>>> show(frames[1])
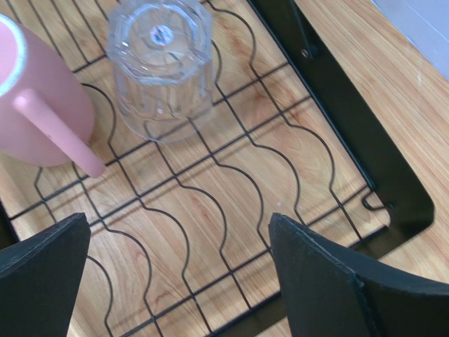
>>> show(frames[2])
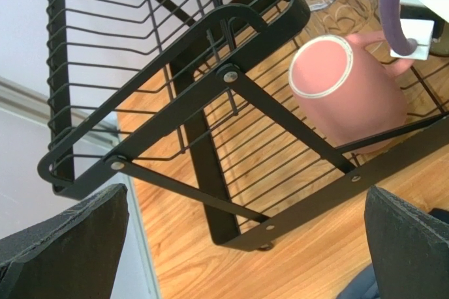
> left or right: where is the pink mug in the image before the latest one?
left
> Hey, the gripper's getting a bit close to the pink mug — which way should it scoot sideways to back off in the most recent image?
left
